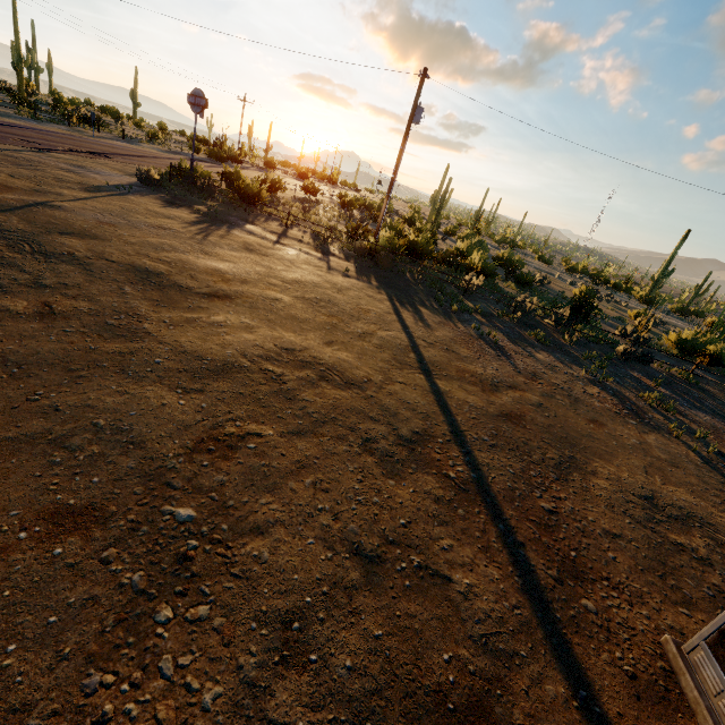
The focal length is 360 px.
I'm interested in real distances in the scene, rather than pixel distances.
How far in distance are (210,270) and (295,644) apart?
9062 mm

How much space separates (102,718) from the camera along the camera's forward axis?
231 centimetres

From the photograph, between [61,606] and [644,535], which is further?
[644,535]

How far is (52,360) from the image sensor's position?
5039 mm

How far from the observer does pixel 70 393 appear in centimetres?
461

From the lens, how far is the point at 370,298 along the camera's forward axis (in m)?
12.4

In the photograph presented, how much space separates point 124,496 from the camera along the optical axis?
3.62 m

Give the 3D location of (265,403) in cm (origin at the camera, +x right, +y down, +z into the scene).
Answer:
(-150, 64, 561)

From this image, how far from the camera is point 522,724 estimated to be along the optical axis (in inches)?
116

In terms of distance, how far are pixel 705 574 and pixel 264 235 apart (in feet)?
54.6

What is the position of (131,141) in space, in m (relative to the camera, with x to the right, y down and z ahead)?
(-22.04, -21.17, 34.66)

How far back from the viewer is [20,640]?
2.51m

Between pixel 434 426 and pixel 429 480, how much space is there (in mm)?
1418

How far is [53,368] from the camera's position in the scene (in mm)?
4926

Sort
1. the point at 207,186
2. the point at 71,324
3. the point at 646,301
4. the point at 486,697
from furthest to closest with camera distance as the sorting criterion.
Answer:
the point at 646,301 > the point at 207,186 > the point at 71,324 > the point at 486,697

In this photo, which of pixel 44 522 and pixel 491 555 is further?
pixel 491 555

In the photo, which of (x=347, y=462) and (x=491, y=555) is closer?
(x=491, y=555)

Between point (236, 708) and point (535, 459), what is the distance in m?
5.73

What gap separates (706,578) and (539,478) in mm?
2399

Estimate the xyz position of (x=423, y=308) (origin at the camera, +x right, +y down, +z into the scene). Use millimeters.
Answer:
(2231, -1981, 13344)

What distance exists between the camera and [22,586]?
2.78 metres

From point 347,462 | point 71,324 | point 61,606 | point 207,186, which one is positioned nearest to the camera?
point 61,606

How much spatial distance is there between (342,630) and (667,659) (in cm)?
353
